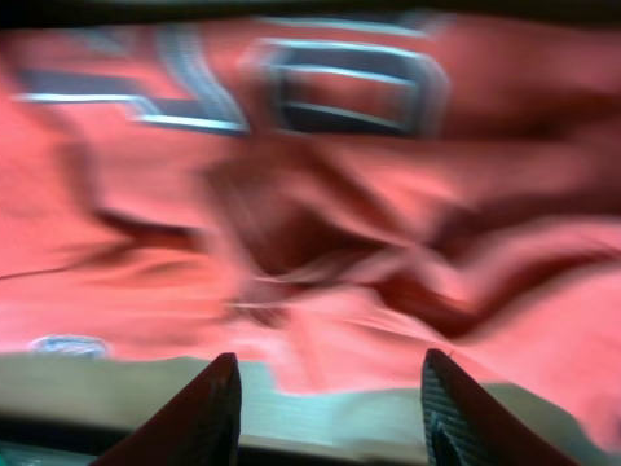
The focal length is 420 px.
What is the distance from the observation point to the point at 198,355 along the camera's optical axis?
21.6cm

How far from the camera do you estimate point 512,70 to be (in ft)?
0.373

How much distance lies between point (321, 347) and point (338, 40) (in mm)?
132

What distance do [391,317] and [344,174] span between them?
0.204 feet

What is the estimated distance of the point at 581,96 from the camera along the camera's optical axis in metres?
0.115

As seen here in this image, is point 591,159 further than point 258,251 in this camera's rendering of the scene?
No

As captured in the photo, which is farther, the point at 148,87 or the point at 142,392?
the point at 142,392

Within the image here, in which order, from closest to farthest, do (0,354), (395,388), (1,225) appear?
(1,225) < (395,388) < (0,354)

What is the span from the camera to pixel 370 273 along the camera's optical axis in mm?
155

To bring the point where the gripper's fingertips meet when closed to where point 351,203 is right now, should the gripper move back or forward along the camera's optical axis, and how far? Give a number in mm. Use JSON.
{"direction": "forward", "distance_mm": 48}

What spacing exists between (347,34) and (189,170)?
6.8 cm

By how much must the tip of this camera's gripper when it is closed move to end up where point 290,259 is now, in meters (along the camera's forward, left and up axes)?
(0.064, 0.011, 0.024)

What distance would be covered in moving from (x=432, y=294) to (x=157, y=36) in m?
0.125

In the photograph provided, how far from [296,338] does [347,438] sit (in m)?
0.112

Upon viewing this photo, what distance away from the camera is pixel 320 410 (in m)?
0.246

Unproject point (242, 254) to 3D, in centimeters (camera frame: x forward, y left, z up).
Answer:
(15.8, 2.5, -0.8)

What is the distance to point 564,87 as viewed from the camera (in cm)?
11.4

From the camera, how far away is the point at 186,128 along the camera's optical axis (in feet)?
0.440

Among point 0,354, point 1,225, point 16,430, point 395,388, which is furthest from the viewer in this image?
point 16,430

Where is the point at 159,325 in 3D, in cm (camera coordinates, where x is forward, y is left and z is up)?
(19.7, 6.9, -4.3)

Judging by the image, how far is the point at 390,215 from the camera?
0.469 feet

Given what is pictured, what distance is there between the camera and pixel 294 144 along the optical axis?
135 mm

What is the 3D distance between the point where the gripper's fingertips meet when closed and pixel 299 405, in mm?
165

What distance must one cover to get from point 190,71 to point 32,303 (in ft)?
0.435

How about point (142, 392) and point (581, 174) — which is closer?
point (581, 174)

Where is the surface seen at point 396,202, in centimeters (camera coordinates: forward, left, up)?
(13.9, -2.9, 1.0)

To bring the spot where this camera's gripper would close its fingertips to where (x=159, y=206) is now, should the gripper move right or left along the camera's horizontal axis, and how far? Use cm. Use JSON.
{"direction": "left", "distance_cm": 5.7}
